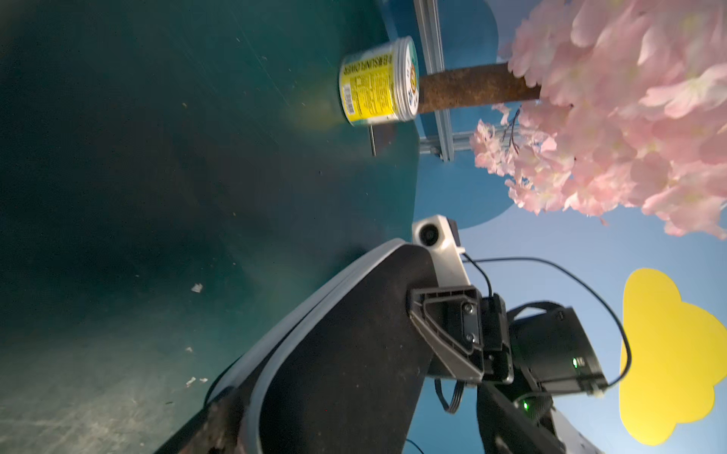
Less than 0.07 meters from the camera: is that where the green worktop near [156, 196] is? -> No
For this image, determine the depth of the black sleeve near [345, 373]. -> 0.114 meters
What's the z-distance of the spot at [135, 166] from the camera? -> 0.134 meters
